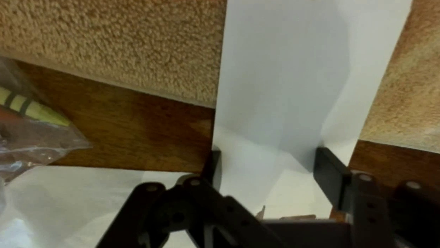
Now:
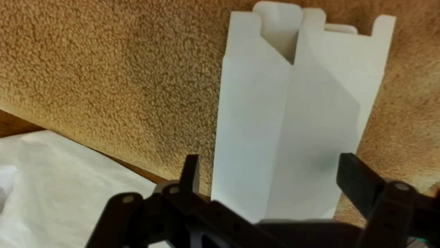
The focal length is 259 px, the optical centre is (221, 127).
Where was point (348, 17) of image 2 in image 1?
out of view
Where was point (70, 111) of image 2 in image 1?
[190, 65]
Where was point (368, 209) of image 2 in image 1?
on the gripper
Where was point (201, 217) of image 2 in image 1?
on the gripper
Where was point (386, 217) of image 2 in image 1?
on the gripper
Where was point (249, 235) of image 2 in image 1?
on the gripper
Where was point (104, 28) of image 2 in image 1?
out of view
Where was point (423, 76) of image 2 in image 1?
out of view
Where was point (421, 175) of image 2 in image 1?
out of view
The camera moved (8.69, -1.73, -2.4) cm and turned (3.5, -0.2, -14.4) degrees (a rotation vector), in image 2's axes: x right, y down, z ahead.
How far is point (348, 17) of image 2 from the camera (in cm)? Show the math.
Same point in image 1: out of view, so can't triangulate
Depth by eye ~ 15.5 cm
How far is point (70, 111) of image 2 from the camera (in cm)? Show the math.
Same point in image 1: (190, 65)
Lens distortion: small
With the camera's turn undone = (190, 65) rotated by (-3.5, 0.2, 14.4) degrees = (206, 76)
Parallax in x = 206 - 70 = 136 px
Pixels from centre = 206 - 221 = -15 px
Depth = (focal length * move right - pixels from centre * move ahead) / parallax = (259 * 8.69 - (-15) * (-2.4)) / 136 = (2250.71 - 36) / 136 = 2214.71 / 136 = 16.3 cm
